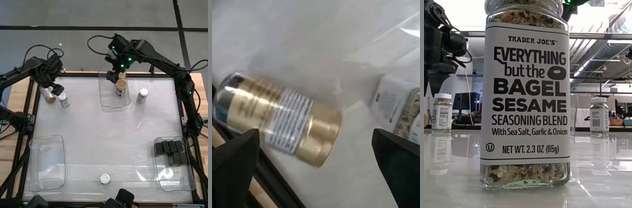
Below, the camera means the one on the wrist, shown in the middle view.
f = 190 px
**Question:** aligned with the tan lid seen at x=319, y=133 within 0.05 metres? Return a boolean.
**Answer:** true

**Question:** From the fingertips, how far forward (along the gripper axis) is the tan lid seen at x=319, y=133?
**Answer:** The fingertips would draw level with the tan lid seen at x=319, y=133 after a forward move of 0.046 metres.

